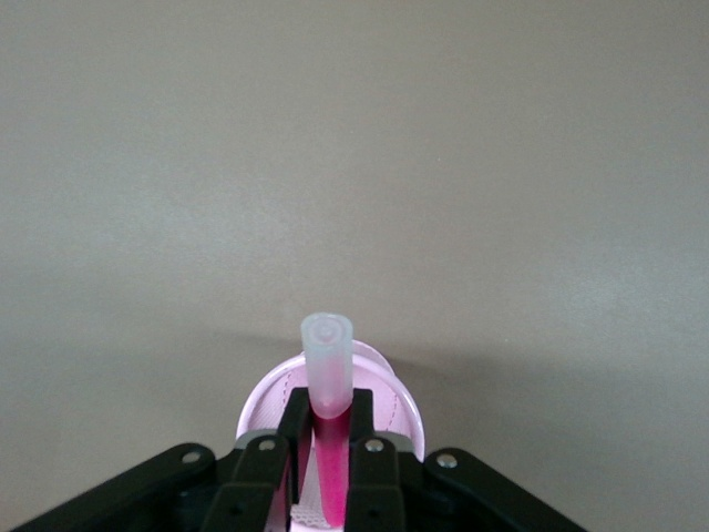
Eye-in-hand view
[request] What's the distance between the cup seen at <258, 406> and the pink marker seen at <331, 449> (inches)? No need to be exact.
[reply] 2
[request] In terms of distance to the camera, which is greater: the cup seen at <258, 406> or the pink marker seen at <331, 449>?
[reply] cup
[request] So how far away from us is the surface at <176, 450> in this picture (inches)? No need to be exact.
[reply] 4
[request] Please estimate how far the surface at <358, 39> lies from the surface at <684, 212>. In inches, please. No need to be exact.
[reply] 10
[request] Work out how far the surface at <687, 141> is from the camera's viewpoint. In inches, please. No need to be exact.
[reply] 12
